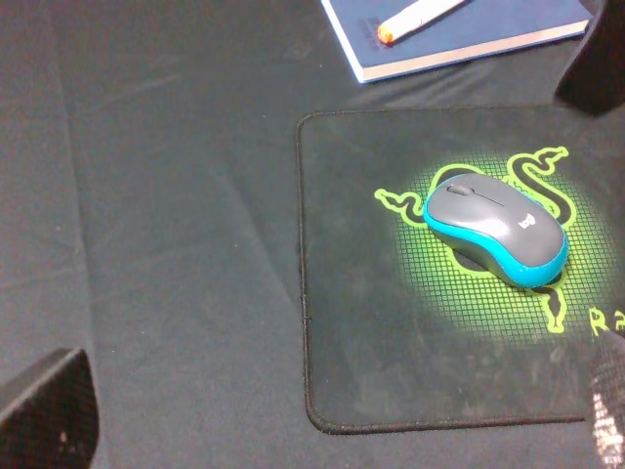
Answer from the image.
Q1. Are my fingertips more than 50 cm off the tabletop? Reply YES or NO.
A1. NO

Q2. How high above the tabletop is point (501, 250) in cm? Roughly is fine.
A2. 3 cm

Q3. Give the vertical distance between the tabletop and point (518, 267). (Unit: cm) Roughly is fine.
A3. 3 cm

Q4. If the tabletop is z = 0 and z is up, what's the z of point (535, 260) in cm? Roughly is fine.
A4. 3 cm

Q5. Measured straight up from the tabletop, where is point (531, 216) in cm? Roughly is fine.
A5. 4 cm

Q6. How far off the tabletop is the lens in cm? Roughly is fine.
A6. 34 cm

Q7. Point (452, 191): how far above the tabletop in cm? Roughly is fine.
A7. 3 cm

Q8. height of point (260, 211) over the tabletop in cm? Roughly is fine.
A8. 0 cm

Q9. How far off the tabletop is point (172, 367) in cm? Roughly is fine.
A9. 0 cm

